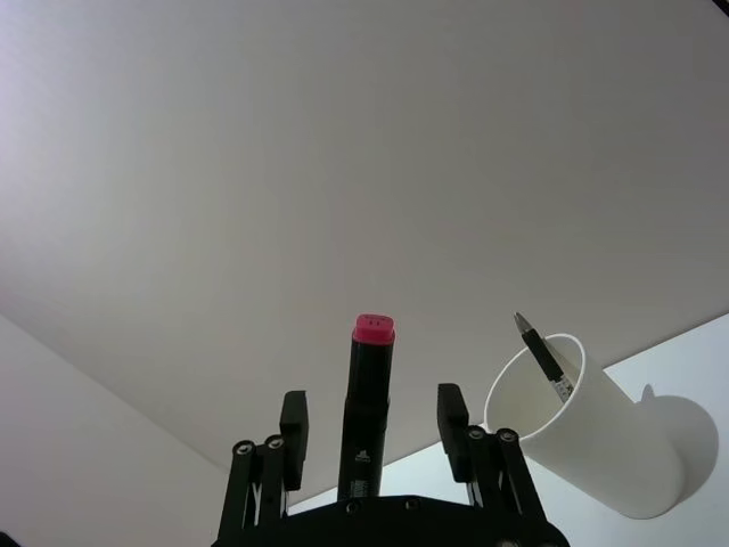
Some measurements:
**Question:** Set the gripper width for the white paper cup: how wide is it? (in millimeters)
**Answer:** 67

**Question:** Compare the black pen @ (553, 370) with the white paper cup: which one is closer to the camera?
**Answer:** white paper cup

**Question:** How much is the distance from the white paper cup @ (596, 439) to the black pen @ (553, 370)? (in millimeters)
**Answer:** 60

